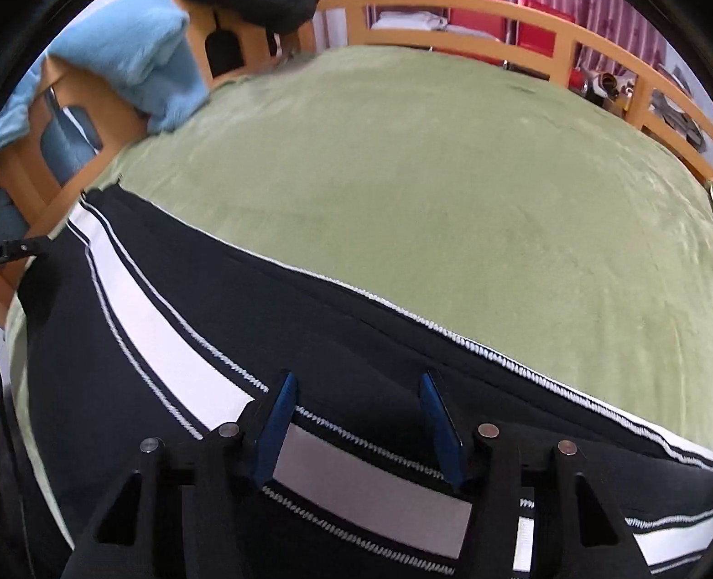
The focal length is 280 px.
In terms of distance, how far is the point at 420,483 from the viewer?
3.57 inches

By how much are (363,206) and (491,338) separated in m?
0.136

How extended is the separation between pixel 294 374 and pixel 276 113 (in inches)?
16.88

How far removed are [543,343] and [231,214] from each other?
257mm

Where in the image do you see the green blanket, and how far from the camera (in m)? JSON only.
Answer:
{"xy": [444, 177], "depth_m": 0.233}

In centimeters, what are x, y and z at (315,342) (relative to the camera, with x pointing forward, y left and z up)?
(12.7, 1.9, -2.4)

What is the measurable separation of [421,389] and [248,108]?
553 millimetres

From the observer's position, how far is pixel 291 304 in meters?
0.139

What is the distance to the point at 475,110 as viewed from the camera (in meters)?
0.341

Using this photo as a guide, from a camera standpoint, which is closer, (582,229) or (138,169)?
(582,229)

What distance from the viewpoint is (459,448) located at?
6.5cm

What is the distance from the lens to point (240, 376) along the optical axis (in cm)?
12.5

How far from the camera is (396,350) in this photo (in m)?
0.120

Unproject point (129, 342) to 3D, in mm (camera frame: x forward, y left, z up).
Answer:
(144, 156, -34)

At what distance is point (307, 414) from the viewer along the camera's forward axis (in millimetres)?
111

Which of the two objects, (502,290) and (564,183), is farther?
(564,183)

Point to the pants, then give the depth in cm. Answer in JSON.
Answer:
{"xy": [179, 304], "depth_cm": 15.2}

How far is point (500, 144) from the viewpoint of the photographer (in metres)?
0.272
